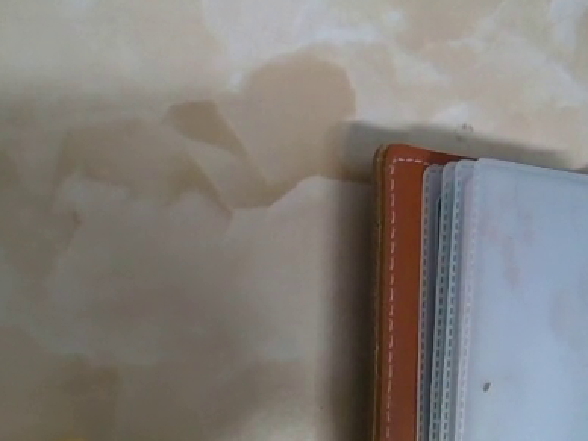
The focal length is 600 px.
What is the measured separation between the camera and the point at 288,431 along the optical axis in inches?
4.44

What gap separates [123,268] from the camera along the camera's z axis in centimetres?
9.7

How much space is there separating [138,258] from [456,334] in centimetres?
6.4

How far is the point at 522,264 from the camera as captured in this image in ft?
0.42

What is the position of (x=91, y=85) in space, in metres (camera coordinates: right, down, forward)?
(-0.032, -0.021, 0.095)

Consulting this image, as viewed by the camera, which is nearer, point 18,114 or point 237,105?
point 18,114

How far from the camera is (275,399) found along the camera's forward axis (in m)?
0.11

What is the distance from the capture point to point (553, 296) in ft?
0.44

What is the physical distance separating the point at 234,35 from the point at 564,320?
96mm

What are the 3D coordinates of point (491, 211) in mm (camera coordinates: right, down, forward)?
(40, -2, 124)

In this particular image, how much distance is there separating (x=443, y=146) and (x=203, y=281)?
6.5 centimetres

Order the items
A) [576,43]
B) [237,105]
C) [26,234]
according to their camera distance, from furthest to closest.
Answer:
[576,43] → [237,105] → [26,234]

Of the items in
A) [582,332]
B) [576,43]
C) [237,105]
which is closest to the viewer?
[237,105]

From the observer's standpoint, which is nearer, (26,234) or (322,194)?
(26,234)

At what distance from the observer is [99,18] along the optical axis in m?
0.10

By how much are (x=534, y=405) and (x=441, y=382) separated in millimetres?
28

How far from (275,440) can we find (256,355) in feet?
0.06

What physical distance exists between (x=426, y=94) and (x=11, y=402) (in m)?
0.10

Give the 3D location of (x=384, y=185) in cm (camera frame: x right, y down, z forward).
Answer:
(1.7, -0.6, 11.4)

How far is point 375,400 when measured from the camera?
11.4 cm

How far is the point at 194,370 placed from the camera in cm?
10.3

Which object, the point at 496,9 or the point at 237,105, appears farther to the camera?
the point at 496,9

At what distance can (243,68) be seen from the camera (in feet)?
0.36
